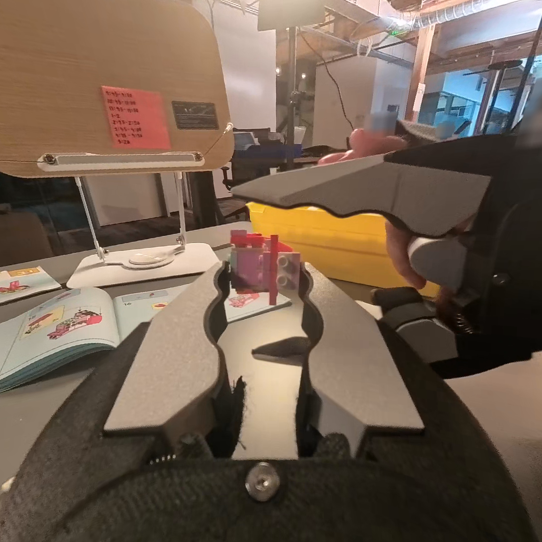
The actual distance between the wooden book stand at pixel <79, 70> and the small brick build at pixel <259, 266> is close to 0.441 m.
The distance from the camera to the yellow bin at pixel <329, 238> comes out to 0.390 m.
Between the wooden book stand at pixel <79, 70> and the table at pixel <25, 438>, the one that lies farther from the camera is the wooden book stand.
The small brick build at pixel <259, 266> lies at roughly 0.126 m from the camera.
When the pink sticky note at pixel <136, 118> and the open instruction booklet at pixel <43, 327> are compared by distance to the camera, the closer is the open instruction booklet.
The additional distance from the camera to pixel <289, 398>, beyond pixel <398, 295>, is 0.052 m.
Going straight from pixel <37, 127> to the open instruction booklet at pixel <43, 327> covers 0.262 m.
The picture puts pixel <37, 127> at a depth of 0.361 m.
